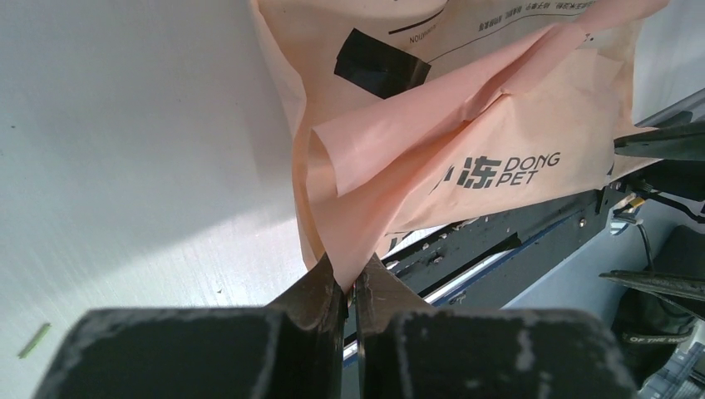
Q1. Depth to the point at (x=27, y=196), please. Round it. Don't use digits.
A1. Twelve centimetres

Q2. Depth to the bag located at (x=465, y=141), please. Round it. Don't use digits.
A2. Twelve centimetres

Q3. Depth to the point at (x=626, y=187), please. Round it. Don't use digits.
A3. Forty centimetres

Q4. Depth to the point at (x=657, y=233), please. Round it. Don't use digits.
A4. Fifty-seven centimetres

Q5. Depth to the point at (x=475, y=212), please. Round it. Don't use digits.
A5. Fourteen centimetres

